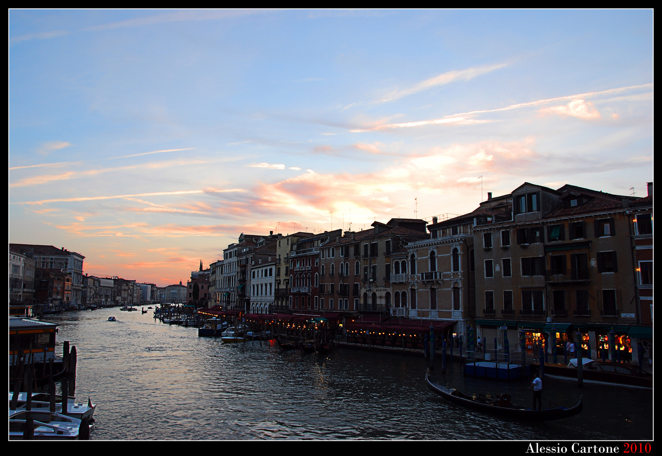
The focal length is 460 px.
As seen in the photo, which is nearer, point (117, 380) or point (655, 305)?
point (655, 305)

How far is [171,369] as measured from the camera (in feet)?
115

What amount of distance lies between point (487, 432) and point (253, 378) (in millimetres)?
17297

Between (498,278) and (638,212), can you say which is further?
(498,278)

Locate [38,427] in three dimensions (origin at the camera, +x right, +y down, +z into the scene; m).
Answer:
(-10.57, 7.19, 16.72)

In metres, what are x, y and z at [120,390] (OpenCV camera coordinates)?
(-12.33, 9.51, 27.09)

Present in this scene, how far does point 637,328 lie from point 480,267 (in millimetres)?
12006

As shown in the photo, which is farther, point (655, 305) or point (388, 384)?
point (388, 384)

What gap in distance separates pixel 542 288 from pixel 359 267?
72.3 ft

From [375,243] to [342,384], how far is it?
23376 mm

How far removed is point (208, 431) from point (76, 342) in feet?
141

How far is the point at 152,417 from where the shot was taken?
21.4 meters

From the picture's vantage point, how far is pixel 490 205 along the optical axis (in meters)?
45.4

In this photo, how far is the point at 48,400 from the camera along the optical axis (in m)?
20.7

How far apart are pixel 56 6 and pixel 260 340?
2035 inches

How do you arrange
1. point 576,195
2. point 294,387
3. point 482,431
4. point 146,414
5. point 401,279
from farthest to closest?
point 401,279, point 576,195, point 294,387, point 146,414, point 482,431

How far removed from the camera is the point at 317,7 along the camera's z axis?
320 inches

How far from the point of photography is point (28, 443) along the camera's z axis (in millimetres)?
8008

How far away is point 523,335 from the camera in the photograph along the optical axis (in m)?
33.8

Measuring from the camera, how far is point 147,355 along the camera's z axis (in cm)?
4312

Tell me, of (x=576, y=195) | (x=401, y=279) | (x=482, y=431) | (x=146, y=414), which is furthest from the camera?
(x=401, y=279)

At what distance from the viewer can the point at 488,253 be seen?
123 feet

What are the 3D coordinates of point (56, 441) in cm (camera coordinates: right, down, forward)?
(-473, 368, 797)
